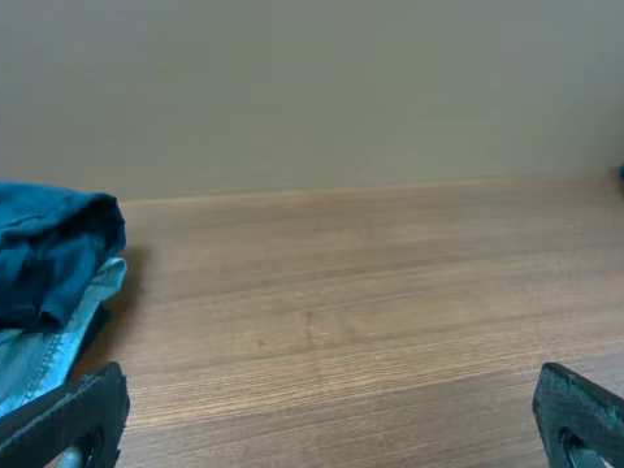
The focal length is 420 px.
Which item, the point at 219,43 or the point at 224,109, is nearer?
the point at 219,43

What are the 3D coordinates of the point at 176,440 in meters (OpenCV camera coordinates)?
(-0.088, 0.133, 0.276)

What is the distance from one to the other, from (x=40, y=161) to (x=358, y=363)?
0.48m

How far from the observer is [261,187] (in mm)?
623

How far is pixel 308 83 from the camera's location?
559mm

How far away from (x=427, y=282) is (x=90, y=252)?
311mm

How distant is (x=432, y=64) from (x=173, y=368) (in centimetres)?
49.8

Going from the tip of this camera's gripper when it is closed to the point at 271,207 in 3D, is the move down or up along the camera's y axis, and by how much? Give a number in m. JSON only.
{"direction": "up", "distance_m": 0.070}

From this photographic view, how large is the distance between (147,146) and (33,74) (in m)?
0.14

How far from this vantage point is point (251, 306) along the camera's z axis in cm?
39.6

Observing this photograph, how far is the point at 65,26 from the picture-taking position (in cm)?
48.1

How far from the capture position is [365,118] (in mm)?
598

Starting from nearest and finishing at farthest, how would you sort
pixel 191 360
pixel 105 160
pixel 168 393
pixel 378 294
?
pixel 168 393, pixel 191 360, pixel 378 294, pixel 105 160

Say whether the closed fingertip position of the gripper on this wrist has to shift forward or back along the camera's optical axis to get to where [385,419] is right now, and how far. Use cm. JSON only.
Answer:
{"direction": "forward", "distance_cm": 19.2}

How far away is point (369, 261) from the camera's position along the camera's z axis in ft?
1.51

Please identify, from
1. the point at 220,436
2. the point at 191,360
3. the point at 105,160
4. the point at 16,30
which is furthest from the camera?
the point at 105,160

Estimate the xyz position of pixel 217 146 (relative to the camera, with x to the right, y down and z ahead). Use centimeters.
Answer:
(-12.7, -11.9, 58.0)

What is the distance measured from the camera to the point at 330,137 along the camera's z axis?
1.976ft

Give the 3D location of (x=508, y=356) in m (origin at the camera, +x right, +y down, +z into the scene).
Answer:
(0.162, 0.101, 0.337)

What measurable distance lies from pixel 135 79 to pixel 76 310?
313 mm

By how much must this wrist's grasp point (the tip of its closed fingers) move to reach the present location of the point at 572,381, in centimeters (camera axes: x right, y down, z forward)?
(4.7, -0.5, -1.6)

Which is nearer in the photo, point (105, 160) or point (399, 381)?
point (399, 381)

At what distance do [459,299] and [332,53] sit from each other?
349 millimetres

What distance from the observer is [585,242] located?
1.643 ft

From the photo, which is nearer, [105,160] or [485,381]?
[485,381]

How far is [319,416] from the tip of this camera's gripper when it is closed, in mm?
216

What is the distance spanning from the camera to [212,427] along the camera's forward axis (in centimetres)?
28.4
